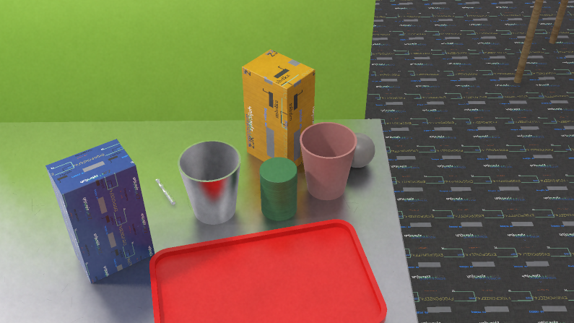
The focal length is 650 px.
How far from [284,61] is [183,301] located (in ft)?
1.264

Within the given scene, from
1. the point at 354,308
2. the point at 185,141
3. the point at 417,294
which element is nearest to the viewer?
the point at 354,308

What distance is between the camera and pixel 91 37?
4.364 feet

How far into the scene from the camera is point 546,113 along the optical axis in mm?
2495

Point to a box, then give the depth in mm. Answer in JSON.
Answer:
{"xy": [277, 105], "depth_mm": 969}

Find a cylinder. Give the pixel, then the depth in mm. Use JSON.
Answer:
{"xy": [279, 188], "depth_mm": 928}

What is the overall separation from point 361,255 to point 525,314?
3.621 ft

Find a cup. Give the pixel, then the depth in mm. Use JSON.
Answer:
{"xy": [208, 166], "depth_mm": 980}

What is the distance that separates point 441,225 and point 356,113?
29.62 inches

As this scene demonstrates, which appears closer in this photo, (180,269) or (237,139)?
(180,269)

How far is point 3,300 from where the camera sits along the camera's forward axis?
2.846 feet

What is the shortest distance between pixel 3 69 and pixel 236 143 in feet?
1.992

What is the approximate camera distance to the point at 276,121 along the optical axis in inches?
38.96

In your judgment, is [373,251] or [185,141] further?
[185,141]

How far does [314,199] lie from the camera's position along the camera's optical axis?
1007 millimetres

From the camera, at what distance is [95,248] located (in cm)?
85.4

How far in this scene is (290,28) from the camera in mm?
1320

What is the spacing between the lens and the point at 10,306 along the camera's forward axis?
0.861m

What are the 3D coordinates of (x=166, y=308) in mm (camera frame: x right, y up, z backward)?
(-158, -193, -852)

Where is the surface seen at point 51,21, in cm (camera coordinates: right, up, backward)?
(-47.4, 28.2, -130.5)
